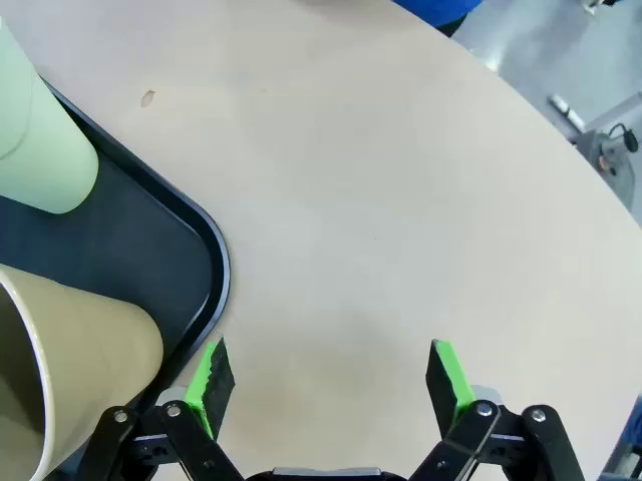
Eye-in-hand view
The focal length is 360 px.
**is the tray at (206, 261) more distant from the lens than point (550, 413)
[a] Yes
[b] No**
[a] Yes

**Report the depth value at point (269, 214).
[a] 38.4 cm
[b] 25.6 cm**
[b] 25.6 cm

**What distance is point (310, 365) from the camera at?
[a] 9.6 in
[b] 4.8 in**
[a] 9.6 in

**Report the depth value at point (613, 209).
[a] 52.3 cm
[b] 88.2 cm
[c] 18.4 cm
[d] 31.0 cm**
[d] 31.0 cm

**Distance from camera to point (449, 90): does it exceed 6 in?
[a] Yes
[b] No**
[a] Yes

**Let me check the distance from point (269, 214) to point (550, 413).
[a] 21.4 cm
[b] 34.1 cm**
[a] 21.4 cm

